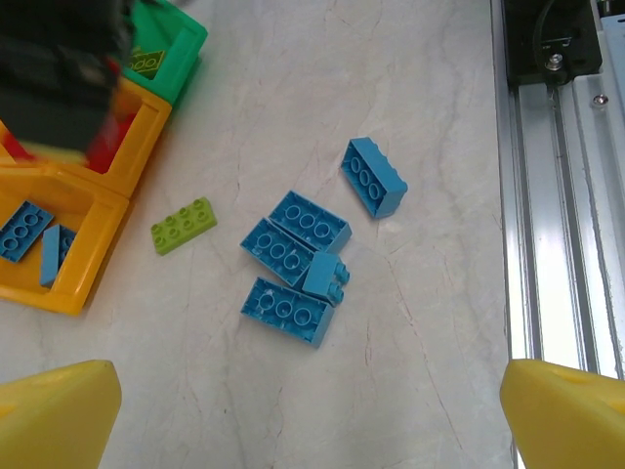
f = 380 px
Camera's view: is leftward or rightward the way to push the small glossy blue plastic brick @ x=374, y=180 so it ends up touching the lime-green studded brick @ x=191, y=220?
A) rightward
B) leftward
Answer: B
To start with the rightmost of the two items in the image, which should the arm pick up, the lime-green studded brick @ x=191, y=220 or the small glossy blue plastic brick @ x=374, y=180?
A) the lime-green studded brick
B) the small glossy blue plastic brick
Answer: B
